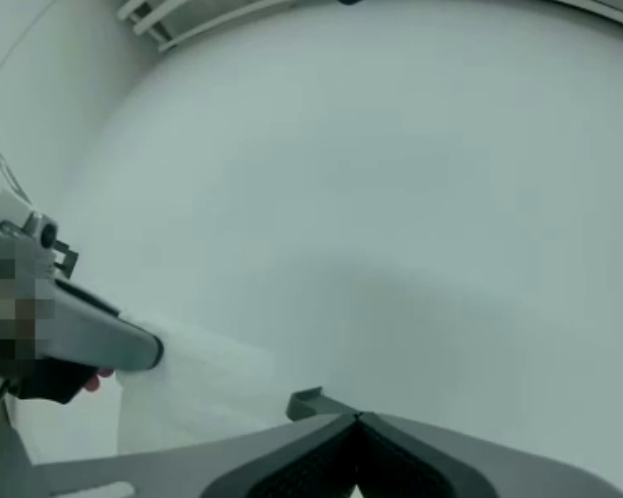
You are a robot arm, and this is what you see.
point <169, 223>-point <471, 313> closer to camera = Point <471, 313>
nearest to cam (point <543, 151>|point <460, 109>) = Point <543, 151>
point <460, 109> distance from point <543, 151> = 0.17 m
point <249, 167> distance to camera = 0.52 m
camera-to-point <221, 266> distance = 0.44 m
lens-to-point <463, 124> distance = 0.39 m
